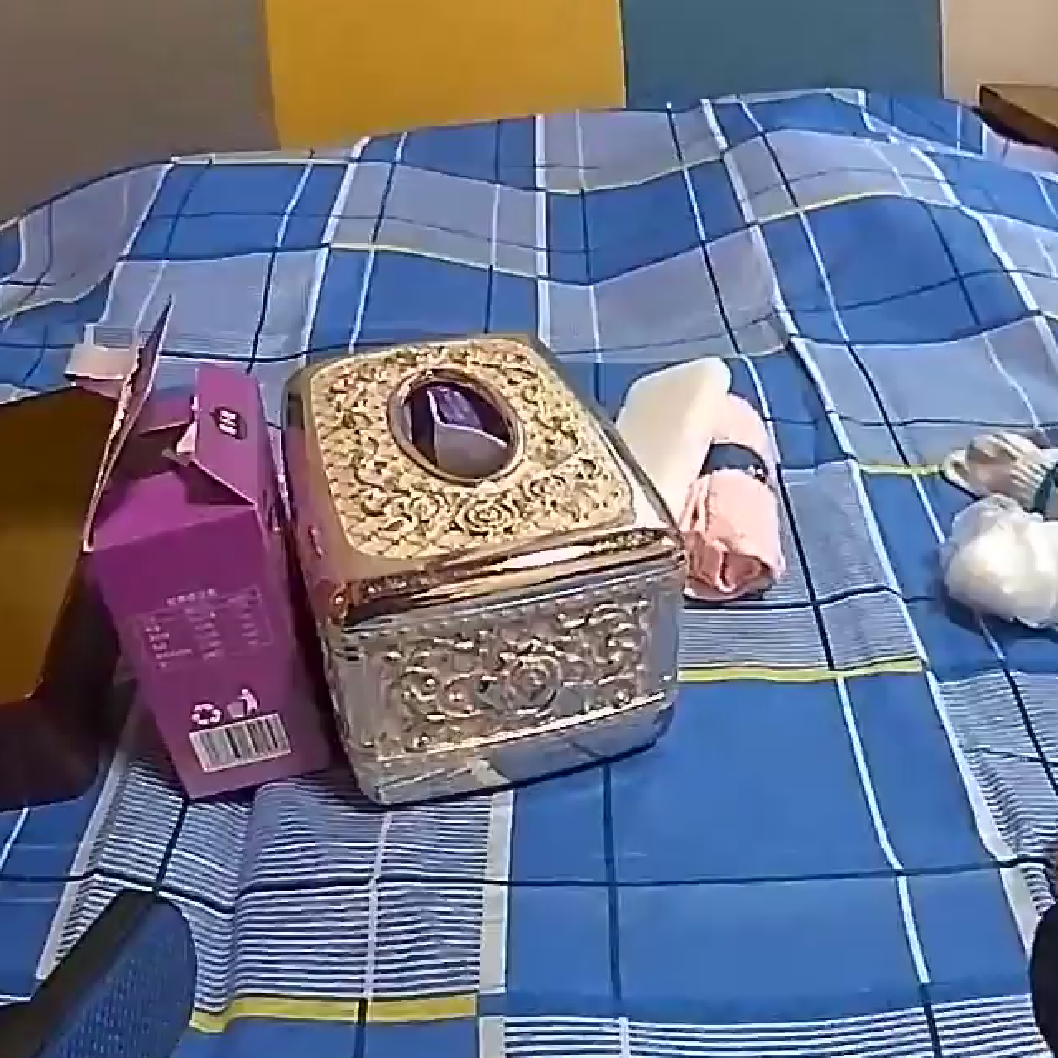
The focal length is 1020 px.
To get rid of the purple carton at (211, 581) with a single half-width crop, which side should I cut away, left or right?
Left.
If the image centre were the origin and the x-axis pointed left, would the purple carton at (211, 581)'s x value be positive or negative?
Positive.
